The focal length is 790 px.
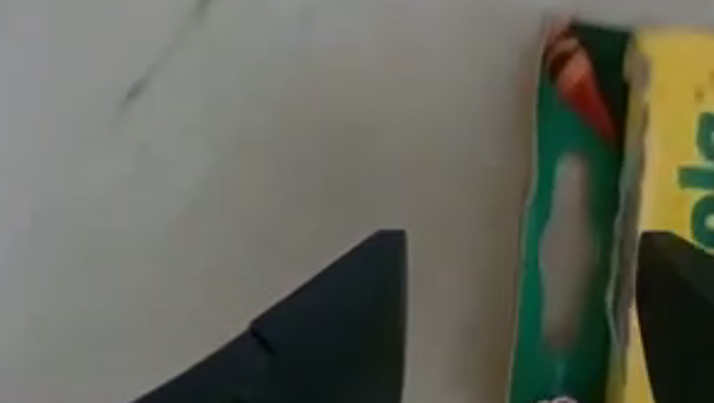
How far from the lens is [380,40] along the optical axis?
122 mm

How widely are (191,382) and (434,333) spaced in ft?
0.208

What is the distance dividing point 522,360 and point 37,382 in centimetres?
7.2

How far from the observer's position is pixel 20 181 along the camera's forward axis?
0.124 metres

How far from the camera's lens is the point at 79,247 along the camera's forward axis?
0.408ft

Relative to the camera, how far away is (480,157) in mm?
123

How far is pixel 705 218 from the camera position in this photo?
11.5 centimetres

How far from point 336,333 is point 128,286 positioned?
0.193 ft

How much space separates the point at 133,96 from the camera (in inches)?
4.84

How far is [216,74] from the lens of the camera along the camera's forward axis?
4.83 inches

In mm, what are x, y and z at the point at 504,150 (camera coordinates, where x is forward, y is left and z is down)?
(123, -24, -8)

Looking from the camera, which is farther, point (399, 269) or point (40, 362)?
point (40, 362)

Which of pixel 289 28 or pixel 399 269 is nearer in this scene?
pixel 399 269

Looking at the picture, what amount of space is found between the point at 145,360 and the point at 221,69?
45mm

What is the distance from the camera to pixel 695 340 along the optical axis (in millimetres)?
83

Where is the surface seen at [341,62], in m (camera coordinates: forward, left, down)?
(0.122, 0.002, -0.022)

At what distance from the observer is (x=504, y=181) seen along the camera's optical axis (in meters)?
0.124

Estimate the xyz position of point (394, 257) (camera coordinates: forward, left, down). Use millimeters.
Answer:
(97, -5, 7)

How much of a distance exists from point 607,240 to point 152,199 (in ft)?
0.229

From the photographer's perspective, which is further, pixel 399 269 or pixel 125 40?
pixel 125 40

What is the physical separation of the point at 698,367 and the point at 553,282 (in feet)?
0.128
